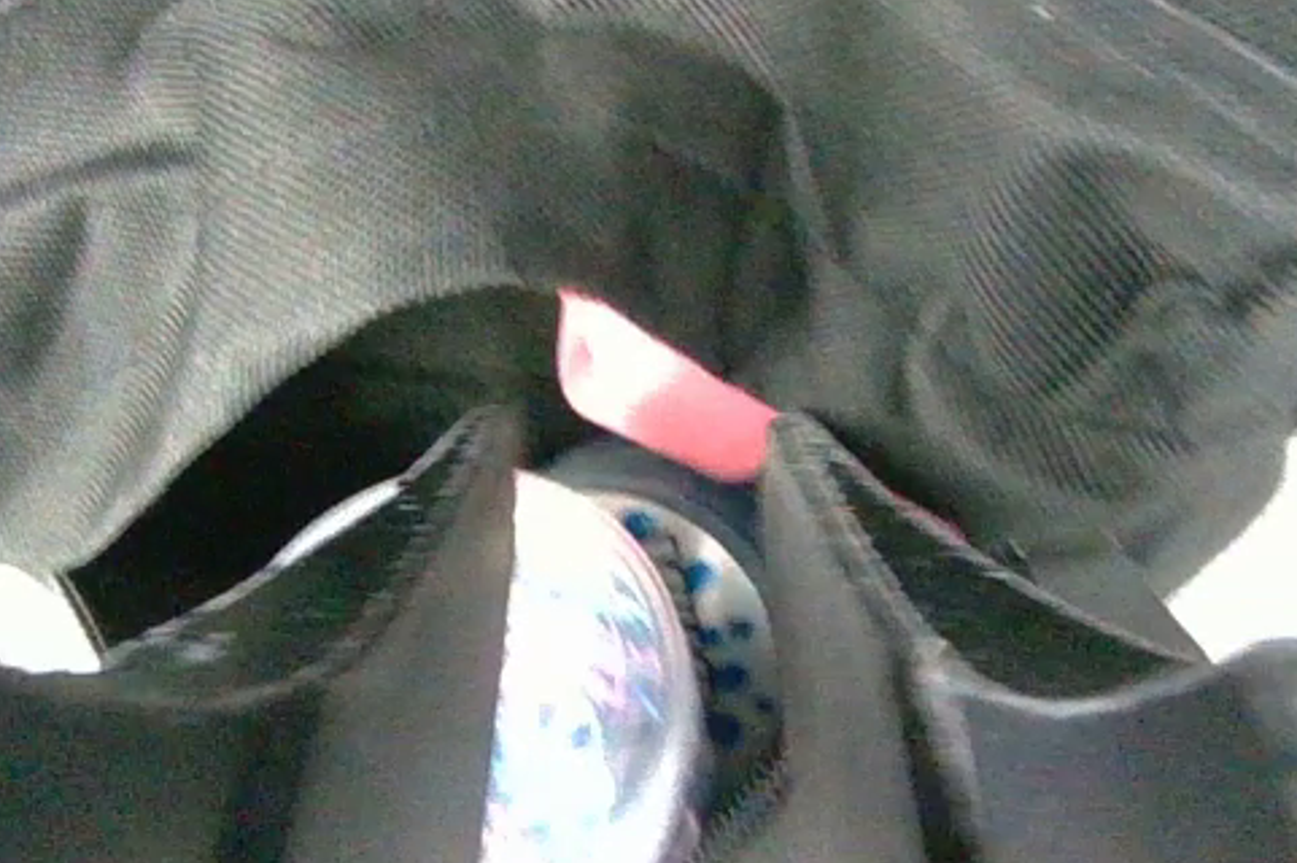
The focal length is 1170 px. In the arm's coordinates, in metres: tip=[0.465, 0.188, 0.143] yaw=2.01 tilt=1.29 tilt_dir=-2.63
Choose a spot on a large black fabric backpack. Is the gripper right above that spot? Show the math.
Large black fabric backpack: at (160, 20)
Going straight down, the gripper lands at: (777, 589)
Gap right in the picture ≈ -0.035 m
Gap up in the picture ≈ 0.029 m
Picture right, in the arm's axes = (cos(yaw), sin(yaw)) = (cos(2.01), sin(2.01)) = (-0.425, 0.905)
Picture up, in the arm's axes = (-sin(yaw), cos(yaw)) = (-0.905, -0.425)
Move = gap right × picture right + gap up × picture up = -0.035 × (-0.425, 0.905) + 0.029 × (-0.905, -0.425) = (-0.011, -0.044) m
New position = tip + move = (0.465, 0.188) + (-0.011, -0.044) = (0.454, 0.144) m
Length of the move = √((-0.011)² + (-0.044)²) = 0.045 m
Lined up (within 0.02 m)? 0.045 ≥ 0.02, so no
